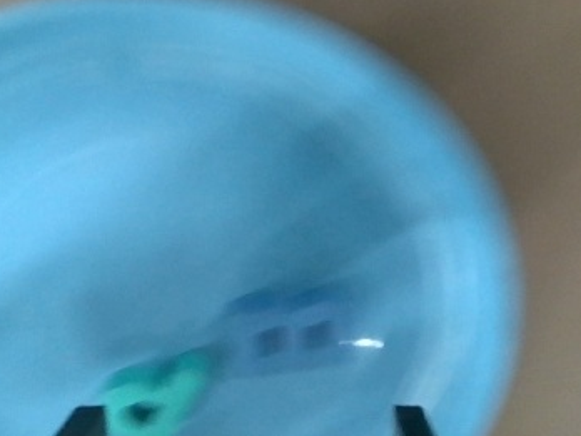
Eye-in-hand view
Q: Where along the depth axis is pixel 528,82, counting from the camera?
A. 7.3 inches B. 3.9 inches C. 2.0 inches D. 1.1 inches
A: A.
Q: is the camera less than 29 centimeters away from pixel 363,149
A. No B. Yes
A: B.
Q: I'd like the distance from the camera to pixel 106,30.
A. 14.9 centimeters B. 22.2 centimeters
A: A.
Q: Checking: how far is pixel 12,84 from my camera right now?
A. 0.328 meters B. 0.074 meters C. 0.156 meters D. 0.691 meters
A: C.
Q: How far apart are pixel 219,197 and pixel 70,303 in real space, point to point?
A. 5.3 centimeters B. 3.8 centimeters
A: A.
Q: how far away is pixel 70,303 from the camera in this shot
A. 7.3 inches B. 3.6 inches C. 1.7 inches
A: A.
